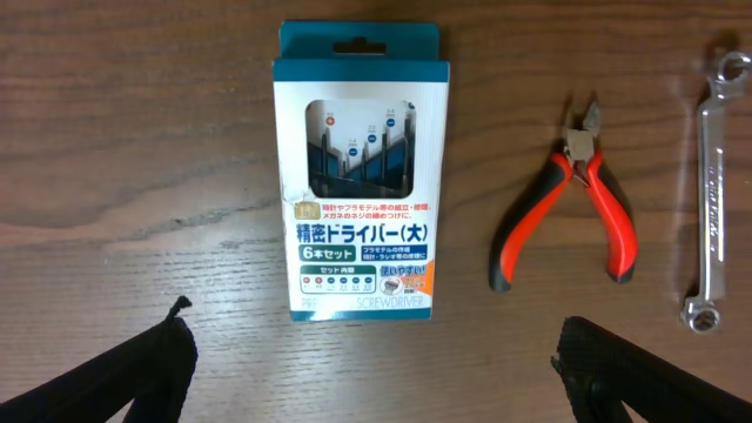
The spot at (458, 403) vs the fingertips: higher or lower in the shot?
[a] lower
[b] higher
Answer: [a]
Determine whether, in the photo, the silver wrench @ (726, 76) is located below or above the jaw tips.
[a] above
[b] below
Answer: [a]
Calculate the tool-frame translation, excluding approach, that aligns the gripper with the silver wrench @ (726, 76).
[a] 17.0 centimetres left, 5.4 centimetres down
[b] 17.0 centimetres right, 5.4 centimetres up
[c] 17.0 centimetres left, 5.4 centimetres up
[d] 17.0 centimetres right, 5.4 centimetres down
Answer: [b]
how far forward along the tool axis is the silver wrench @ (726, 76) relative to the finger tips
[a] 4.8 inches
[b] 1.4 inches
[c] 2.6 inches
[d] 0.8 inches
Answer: [a]
